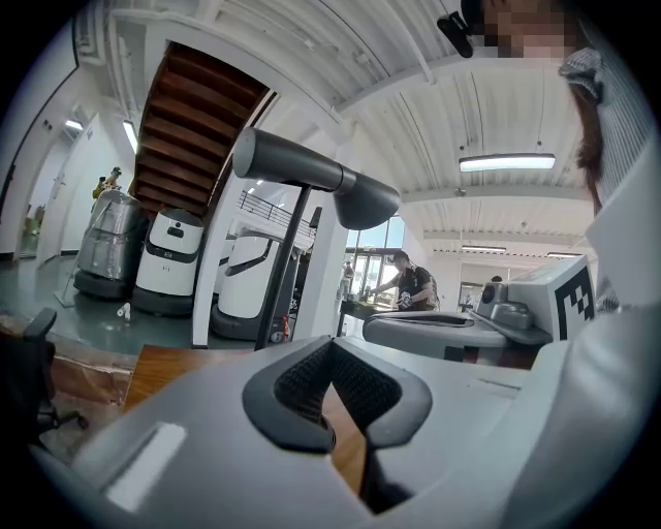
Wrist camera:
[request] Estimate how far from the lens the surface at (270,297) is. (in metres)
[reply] Its depth is about 0.156 m.
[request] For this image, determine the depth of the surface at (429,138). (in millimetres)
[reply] It's roughly 1450 mm from the lens.
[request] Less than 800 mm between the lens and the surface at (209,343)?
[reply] no
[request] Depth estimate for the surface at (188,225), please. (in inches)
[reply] Roughly 48.1 in.
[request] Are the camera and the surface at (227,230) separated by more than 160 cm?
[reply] no
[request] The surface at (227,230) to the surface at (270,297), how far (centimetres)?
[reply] Around 109.0 cm, point to point.
